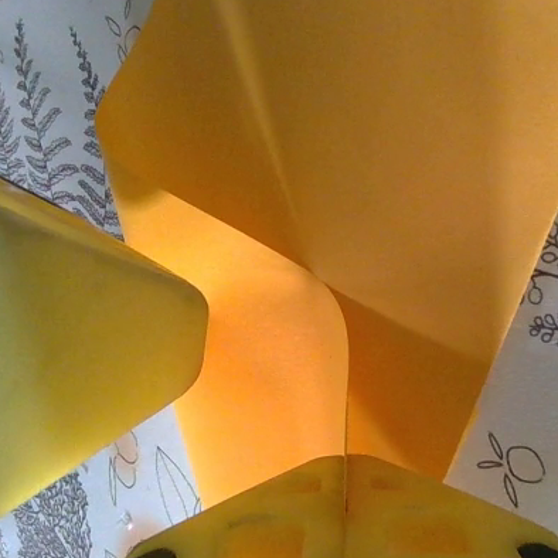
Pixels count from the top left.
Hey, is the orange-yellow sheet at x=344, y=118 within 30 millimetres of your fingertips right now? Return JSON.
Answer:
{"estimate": false}
